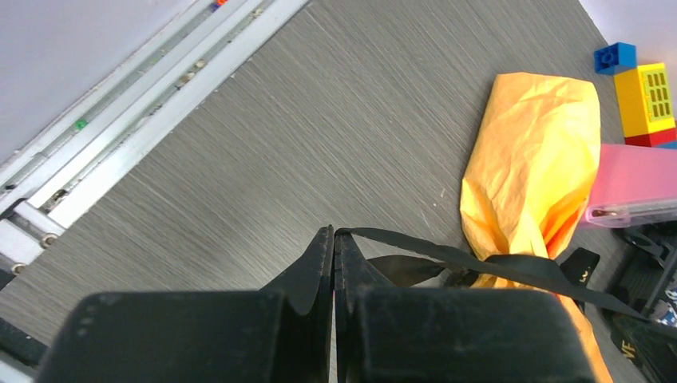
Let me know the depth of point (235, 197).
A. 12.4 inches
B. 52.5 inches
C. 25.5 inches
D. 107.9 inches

A.

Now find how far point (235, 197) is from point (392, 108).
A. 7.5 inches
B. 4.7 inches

A.

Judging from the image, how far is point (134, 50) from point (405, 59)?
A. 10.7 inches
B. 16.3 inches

A.

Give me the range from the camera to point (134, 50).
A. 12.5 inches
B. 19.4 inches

A.

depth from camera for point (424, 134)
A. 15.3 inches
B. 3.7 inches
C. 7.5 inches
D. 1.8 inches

A.

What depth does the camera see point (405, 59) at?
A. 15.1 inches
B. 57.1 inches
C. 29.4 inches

A.

